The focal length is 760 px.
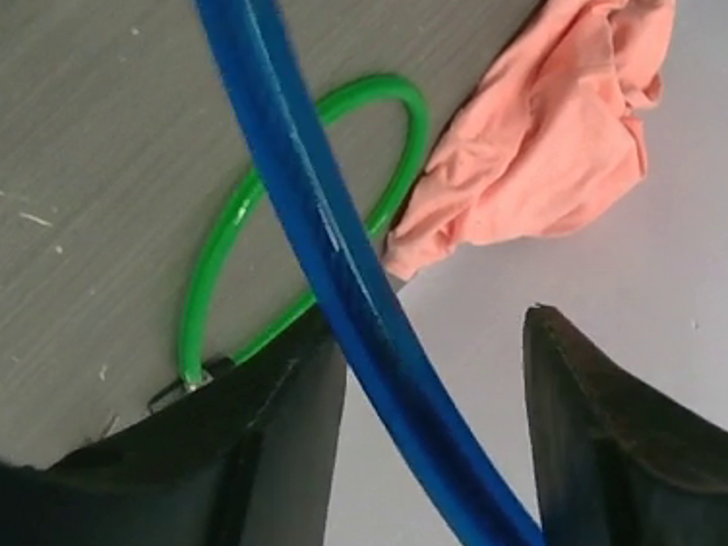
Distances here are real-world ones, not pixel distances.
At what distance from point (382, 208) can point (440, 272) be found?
0.724ft

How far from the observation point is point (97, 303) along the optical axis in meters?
0.383

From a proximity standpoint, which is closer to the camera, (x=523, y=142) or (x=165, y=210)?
(x=165, y=210)

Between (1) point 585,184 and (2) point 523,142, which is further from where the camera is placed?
(1) point 585,184

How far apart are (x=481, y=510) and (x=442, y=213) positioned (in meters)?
0.473

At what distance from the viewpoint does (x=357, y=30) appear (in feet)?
1.279

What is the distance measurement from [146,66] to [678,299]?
0.573m

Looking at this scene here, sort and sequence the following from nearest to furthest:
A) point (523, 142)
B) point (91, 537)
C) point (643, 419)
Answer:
point (91, 537) < point (643, 419) < point (523, 142)

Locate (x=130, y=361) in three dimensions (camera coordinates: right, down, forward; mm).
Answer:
(-128, 48, 442)

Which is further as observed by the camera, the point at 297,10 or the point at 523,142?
the point at 523,142

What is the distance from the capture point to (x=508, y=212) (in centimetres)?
63.2

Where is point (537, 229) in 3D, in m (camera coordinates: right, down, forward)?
(0.162, -0.041, 0.697)

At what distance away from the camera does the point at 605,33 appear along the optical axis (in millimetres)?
555

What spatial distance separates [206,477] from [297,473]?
0.112ft

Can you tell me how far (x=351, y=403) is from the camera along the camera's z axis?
2.427ft

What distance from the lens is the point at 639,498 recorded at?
6.0 cm

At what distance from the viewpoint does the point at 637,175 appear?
0.643 m

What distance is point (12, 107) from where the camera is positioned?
0.270 metres

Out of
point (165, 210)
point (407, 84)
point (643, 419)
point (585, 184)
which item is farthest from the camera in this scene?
point (585, 184)

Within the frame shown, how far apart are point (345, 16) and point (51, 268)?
17.9 centimetres

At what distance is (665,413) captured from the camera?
8.7 cm

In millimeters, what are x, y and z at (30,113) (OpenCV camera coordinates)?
(-117, -57, 277)

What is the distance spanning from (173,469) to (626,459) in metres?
0.041
